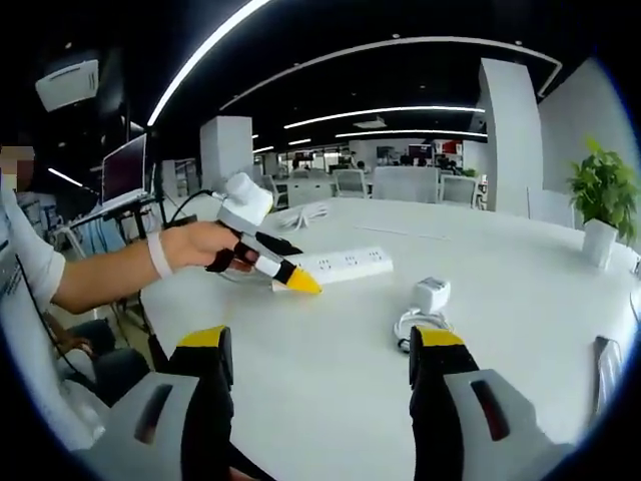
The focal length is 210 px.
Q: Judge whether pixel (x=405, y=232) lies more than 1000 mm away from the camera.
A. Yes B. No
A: B.
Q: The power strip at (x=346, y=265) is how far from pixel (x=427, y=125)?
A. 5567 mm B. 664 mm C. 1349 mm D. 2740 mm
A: A.
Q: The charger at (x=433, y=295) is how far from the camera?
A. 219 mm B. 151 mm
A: A.
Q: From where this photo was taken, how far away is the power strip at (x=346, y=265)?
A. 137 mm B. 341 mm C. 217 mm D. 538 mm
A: B.
